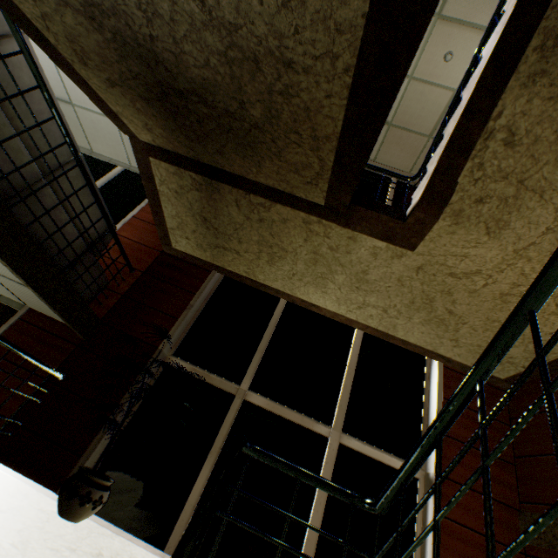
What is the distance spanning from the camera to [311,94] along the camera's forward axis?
156cm

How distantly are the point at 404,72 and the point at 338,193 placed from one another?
134cm

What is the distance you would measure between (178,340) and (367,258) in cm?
298

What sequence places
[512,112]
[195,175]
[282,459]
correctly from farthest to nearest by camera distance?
[195,175]
[512,112]
[282,459]

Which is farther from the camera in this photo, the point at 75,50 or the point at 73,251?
the point at 73,251

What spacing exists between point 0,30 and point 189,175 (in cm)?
177

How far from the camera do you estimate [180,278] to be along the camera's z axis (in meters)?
4.68

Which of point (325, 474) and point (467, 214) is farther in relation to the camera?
point (325, 474)

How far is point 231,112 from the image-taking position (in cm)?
202

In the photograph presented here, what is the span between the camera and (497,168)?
8.05 feet

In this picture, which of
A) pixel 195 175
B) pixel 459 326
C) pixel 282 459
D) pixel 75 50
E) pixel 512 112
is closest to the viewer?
pixel 282 459

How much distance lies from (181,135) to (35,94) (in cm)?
130

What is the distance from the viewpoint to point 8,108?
2367mm

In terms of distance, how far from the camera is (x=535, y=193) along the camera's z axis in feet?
8.02

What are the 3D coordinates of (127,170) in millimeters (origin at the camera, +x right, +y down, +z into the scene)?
(-3461, -2483, 6383)

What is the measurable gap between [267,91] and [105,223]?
10.5ft

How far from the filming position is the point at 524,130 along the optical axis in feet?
7.64

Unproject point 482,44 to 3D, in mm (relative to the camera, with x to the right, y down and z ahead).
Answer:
(2181, -2507, 2988)

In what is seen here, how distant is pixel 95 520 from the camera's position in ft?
9.02

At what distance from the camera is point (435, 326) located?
382 cm

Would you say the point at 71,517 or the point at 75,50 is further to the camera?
the point at 71,517

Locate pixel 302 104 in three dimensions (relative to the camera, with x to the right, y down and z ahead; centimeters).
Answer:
(14, -104, 166)

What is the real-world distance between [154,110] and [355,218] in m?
2.15
